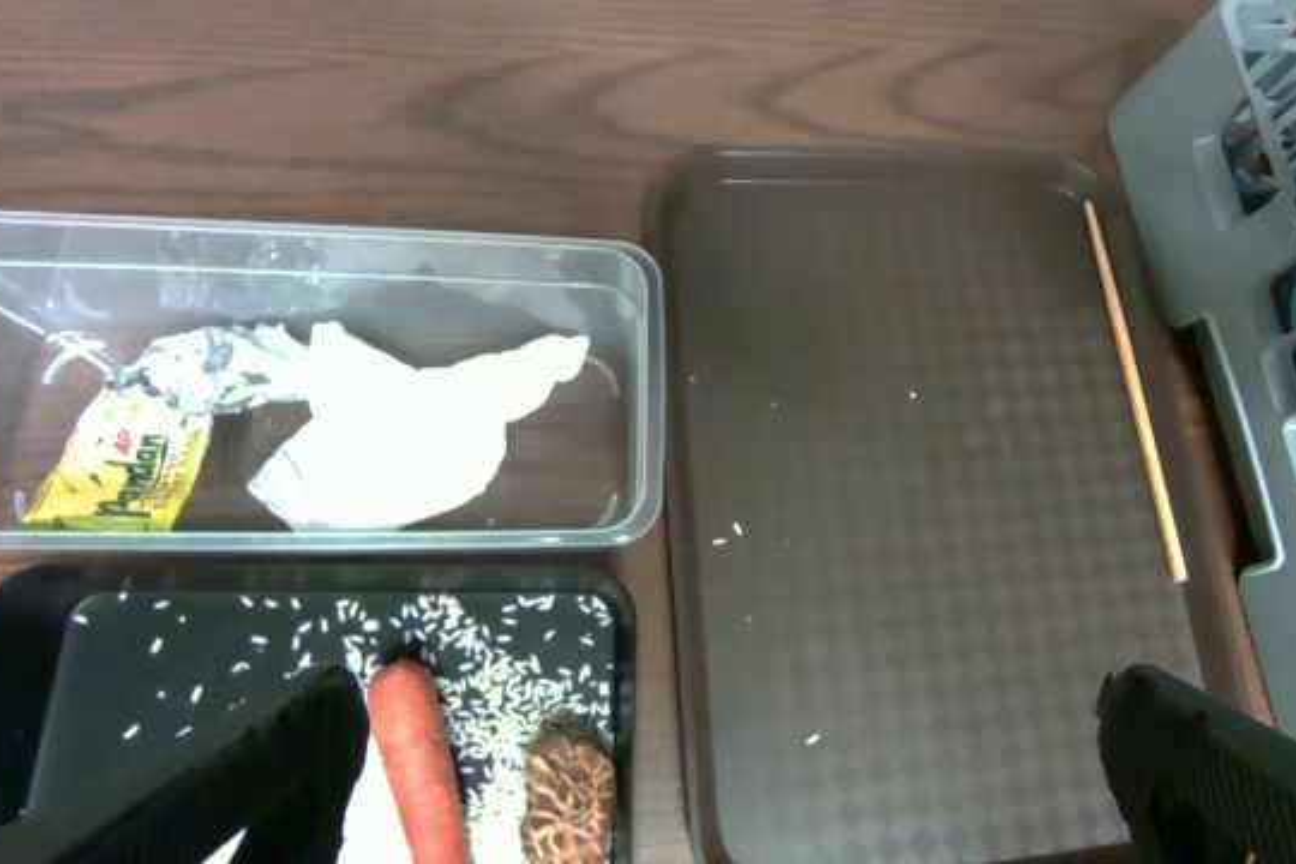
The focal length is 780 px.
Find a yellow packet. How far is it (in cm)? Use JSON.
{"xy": [121, 481], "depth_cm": 32.7}
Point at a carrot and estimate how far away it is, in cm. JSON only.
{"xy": [404, 694], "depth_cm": 34.0}
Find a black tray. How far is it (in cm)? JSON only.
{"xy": [920, 577], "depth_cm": 41.5}
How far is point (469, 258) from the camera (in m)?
0.339
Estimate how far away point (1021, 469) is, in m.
0.441
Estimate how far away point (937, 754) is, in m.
0.391
